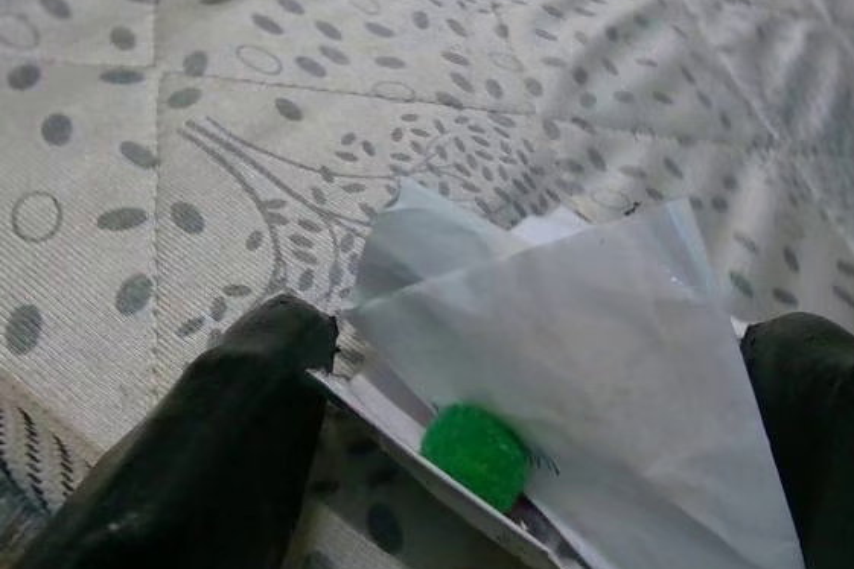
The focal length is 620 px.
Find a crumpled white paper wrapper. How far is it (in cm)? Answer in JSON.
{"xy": [594, 400], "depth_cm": 8.1}
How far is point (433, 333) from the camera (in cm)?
9.1
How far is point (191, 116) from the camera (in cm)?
12.1
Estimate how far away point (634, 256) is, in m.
0.078
